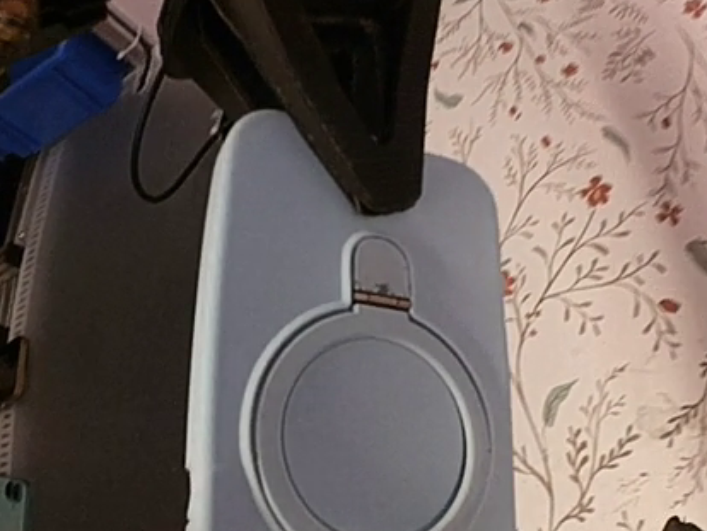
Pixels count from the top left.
- the spot at (311, 463) depth from viewpoint: 10.5 cm
- the spot at (251, 134) depth (from camera): 12.5 cm
- depth gap the spot at (17, 513) vs the spot at (275, 484): 38.4 cm
- the spot at (325, 65) depth value: 12.6 cm
- 3D dist the spot at (653, 403) to the spot at (17, 513): 56.6 cm
- the spot at (275, 484) → the spot at (311, 463) length: 0.9 cm
